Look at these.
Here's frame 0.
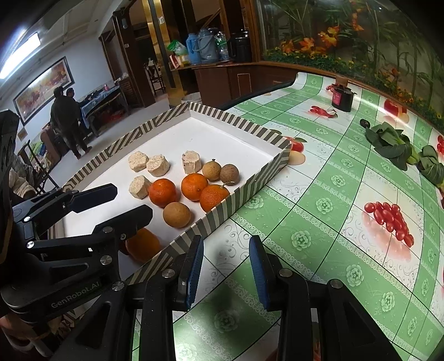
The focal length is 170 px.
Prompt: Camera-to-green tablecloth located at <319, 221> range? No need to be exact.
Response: About 16 cm.

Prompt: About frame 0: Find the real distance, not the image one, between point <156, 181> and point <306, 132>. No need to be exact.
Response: About 26 cm.

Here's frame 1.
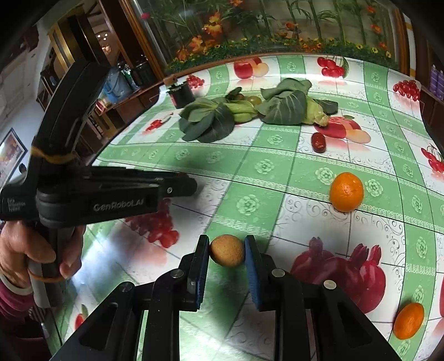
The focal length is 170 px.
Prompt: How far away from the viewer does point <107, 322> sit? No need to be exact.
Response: About 4 cm.

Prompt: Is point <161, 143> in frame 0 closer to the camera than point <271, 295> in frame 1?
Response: No.

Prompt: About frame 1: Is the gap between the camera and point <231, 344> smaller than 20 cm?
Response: Yes.

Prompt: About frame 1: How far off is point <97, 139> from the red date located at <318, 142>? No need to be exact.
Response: About 416 cm.

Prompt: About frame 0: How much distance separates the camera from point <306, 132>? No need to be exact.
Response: About 26 cm.

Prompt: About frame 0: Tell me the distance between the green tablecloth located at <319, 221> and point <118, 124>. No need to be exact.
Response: About 363 cm.

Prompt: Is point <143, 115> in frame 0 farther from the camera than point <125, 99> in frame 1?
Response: Yes.

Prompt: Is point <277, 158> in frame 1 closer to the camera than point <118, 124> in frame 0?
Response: Yes.

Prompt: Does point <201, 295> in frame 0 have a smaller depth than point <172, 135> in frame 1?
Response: Yes.

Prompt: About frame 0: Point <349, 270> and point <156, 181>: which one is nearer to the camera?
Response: Point <349, 270>.

